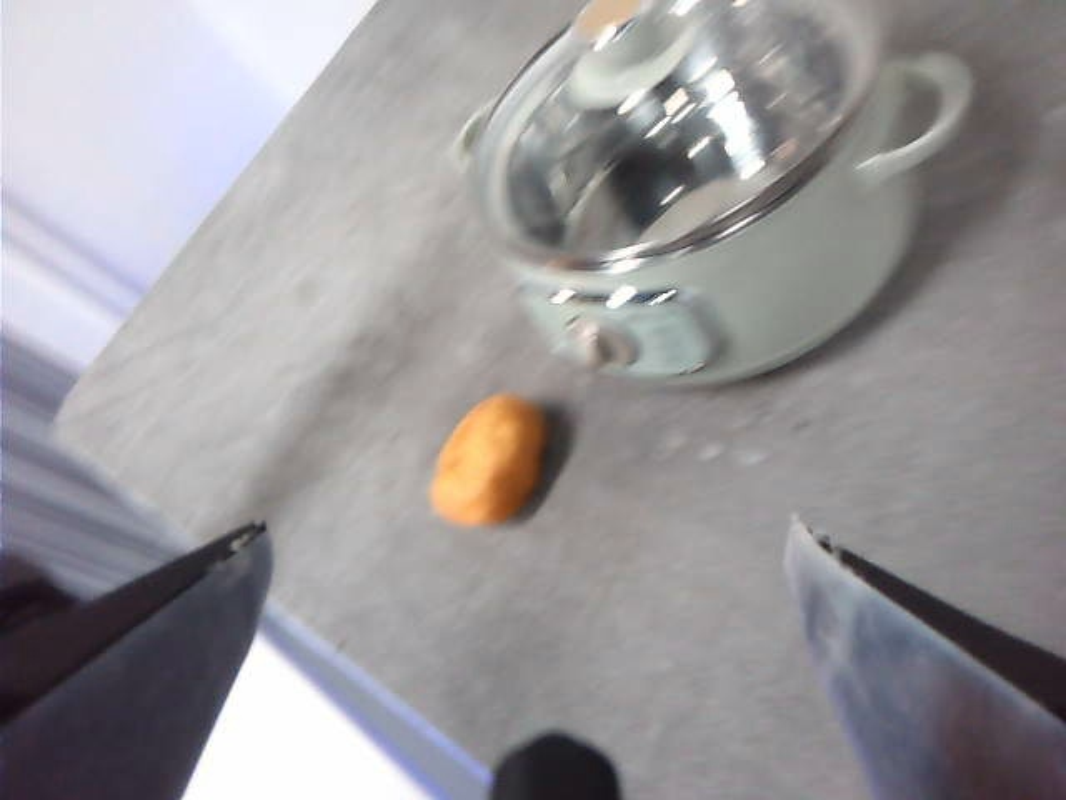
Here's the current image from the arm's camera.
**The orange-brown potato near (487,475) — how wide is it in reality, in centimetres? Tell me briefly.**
The width across the orange-brown potato near (487,475) works out to 6.4 cm.

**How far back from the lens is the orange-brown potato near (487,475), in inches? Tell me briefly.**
Looking through the camera, the orange-brown potato near (487,475) is about 17.9 in away.

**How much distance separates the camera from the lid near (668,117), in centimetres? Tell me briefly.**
The lid near (668,117) is at a depth of 51.2 cm.

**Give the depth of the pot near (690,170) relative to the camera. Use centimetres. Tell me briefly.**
The depth of the pot near (690,170) is 53.3 cm.

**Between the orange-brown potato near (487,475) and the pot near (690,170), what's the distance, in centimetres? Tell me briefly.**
The orange-brown potato near (487,475) and the pot near (690,170) are 26.2 cm apart.

